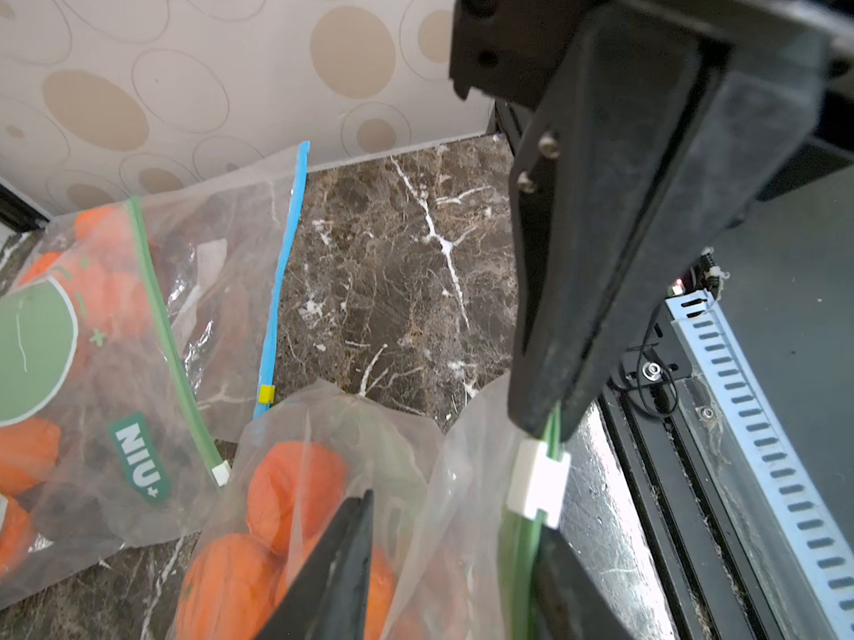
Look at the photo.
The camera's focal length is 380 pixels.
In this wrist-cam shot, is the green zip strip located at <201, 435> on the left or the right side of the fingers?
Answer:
left
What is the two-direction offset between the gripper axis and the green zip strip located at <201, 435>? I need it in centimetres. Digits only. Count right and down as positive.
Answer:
[-18.1, 13.0]
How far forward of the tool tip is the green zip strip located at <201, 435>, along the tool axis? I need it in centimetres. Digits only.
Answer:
15.2
